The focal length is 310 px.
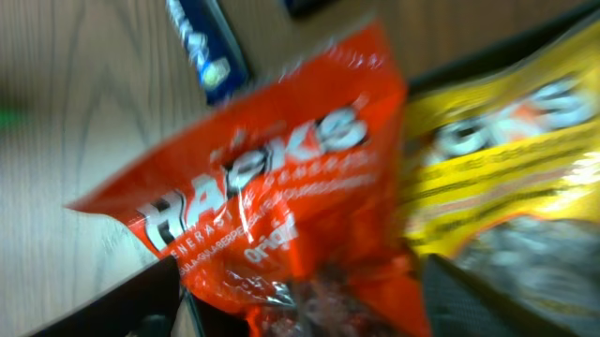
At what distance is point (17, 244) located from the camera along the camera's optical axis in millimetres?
239

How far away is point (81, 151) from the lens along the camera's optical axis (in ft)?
0.77

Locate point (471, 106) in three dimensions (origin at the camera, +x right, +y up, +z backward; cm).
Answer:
(7.2, 2.5, -12.5)

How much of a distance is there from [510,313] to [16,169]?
33.1 cm

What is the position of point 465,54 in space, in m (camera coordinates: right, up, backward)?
(0.100, 0.067, -0.180)

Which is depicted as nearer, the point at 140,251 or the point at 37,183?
the point at 140,251

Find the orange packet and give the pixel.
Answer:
(272, 178)

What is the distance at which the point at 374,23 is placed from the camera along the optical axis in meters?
0.19

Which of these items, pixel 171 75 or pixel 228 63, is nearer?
pixel 228 63

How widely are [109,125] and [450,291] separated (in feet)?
0.81

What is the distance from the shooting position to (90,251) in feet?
0.73

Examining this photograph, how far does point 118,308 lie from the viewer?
0.206 feet

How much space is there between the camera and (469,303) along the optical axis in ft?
0.23

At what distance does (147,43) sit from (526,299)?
0.28m

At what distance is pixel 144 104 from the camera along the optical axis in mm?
226

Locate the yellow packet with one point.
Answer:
(507, 160)

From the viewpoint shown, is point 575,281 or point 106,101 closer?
point 575,281

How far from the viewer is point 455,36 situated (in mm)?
182

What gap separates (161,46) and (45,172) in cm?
13.8
